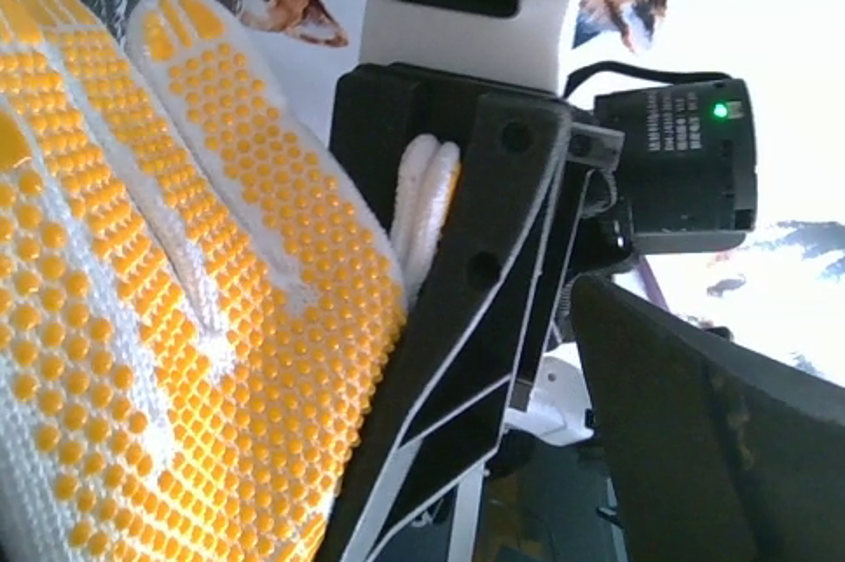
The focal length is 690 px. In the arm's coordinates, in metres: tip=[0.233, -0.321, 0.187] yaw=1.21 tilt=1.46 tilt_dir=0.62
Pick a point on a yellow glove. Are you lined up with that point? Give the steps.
Yellow glove: pixel (130, 287)
Spot straight below the gripper: (363, 283)
Error right in the picture ≈ -0.005 m
Error up in the picture ≈ 0.045 m
Picture right, in the arm's axes = (cos(yaw), sin(yaw)) = (cos(1.21), sin(1.21)) = (0.353, 0.936)
Picture up, in the arm's axes = (-sin(yaw), cos(yaw)) = (-0.936, 0.353)
Move = error right · picture right + error up · picture up = -0.005 · (0.353, 0.936) + 0.045 · (-0.936, 0.353) = (-0.044, 0.011) m
Goal = tip + move = (0.233, -0.321) + (-0.044, 0.011) = (0.189, -0.310) m
Length of the move = √((-0.044)² + 0.011²) = 0.045 m
Lined up (within 0.02 m)? 0.045 ≥ 0.02, so no
